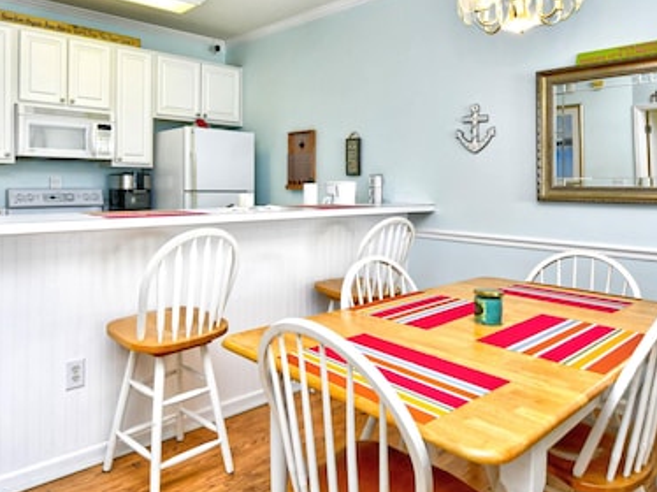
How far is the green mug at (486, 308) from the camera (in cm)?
163.6
